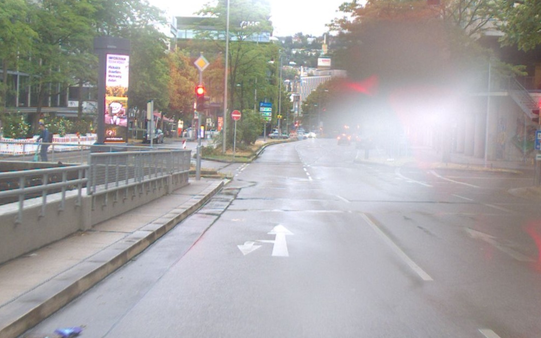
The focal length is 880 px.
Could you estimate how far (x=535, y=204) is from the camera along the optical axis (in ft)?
77.7

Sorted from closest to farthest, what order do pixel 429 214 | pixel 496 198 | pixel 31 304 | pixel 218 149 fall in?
pixel 31 304
pixel 429 214
pixel 496 198
pixel 218 149

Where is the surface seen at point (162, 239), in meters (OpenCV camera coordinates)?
(-1.73, 1.08, 14.15)

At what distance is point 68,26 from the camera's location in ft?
245

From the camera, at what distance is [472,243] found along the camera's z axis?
14409 millimetres

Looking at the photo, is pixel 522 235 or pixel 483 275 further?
pixel 522 235

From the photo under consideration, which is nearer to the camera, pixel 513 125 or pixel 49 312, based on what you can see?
pixel 49 312

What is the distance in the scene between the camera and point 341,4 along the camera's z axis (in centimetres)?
6236

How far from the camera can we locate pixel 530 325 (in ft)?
25.7

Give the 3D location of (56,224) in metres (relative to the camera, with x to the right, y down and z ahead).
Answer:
(-2.88, 0.71, 11.99)

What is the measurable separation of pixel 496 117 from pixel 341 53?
12188mm

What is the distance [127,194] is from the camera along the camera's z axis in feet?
56.7

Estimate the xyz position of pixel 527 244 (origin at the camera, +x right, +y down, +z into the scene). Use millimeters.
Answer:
(4238, 1182, 14333)

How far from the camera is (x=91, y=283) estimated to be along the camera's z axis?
942 cm

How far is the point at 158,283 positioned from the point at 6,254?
1727 millimetres

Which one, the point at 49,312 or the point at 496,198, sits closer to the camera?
the point at 49,312

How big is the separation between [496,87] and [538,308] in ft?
184

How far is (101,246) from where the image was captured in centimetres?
1174

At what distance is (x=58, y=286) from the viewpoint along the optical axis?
336 inches

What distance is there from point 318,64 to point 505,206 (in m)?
37.9

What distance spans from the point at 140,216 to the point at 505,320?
31.5ft

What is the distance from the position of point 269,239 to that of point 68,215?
3.39m

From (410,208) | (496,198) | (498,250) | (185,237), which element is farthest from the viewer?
(496,198)
